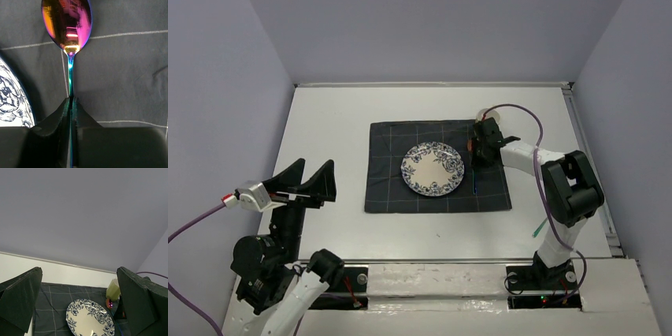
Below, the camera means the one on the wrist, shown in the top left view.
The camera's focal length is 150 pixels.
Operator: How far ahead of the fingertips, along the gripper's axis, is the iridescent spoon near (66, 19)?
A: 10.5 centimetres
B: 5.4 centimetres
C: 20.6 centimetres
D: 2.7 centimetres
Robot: D: 2.7 centimetres
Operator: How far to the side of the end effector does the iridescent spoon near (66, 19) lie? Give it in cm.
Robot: 0.3 centimetres left
